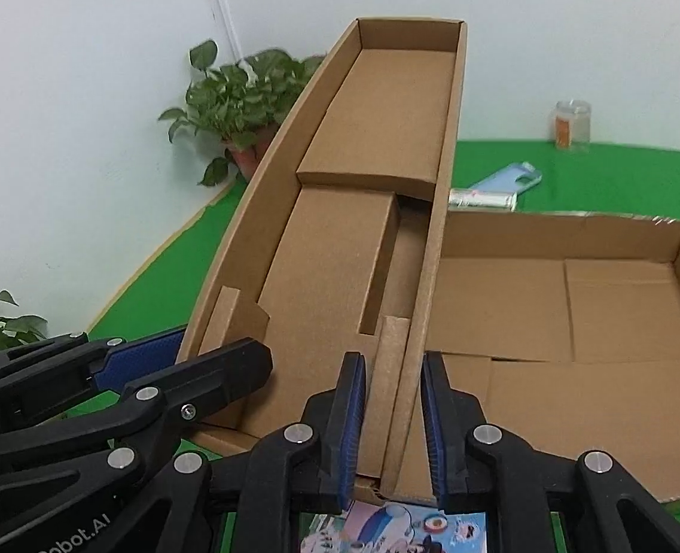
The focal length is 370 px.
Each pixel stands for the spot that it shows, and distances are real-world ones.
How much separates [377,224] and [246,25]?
1.110 metres

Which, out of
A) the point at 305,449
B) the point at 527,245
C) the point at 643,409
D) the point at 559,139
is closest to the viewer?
the point at 305,449

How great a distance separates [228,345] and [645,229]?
0.532 m

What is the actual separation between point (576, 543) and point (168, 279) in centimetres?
87.2

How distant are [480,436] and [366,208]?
134mm

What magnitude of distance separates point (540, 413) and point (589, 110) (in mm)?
791

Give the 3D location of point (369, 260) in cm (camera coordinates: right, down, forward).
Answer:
(1.4, -0.8, 17.2)

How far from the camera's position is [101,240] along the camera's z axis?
742 millimetres

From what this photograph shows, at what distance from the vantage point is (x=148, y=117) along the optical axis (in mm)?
806

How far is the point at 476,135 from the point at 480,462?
992mm

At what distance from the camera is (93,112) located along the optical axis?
0.660 meters

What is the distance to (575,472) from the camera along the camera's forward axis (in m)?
0.060

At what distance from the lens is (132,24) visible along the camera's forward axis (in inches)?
26.58

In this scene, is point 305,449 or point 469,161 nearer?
point 305,449

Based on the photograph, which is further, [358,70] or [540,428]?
[540,428]

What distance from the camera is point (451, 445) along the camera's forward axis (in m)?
0.075

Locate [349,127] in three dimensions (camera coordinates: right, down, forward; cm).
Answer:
(0.4, -8.9, 21.0)

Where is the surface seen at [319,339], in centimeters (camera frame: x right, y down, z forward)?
(-0.9, 2.7, 15.9)

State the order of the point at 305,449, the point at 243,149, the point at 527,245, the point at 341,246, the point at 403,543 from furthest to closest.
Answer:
the point at 243,149
the point at 527,245
the point at 403,543
the point at 341,246
the point at 305,449

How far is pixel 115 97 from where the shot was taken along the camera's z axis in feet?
2.305

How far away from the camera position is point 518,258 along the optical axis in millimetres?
509

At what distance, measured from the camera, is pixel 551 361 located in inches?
14.78

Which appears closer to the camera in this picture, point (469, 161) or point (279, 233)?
point (279, 233)
